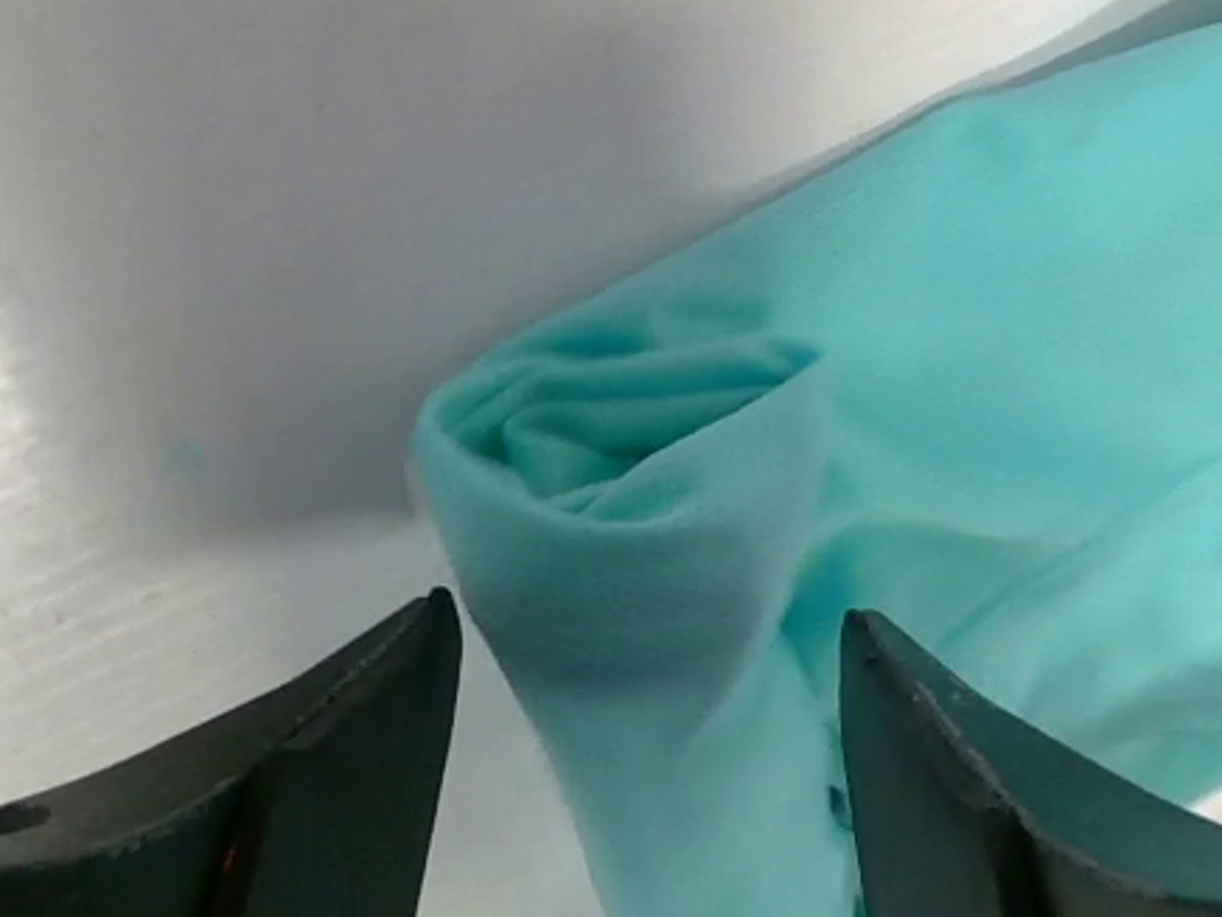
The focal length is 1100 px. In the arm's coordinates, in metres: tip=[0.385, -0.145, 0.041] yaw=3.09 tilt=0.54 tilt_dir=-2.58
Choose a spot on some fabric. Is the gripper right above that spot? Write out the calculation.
Fabric: at (1116, 379)
Where the gripper would land: (638, 615)
Gap right in the image ~ 0.106 m
Gap up in the image ~ 0.004 m
Image right, in the arm's axes = (cos(yaw), sin(yaw)) = (cos(3.09), sin(3.09)) = (-0.999, 0.052)
Image up, in the arm's axes = (-sin(yaw), cos(yaw)) = (-0.052, -0.999)
Move = gap right * image right + gap up * image up = 0.106 * (-0.999, 0.052) + 0.004 * (-0.052, -0.999) = (-0.106, 0.002) m
Goal = tip + move = (0.385, -0.145) + (-0.106, 0.002) = (0.279, -0.143) m
Length of the move = sqrt((-0.106)**2 + 0.002**2) = 0.106 m
Lined up (within 0.02 m)? 0.106 >= 0.02, so no
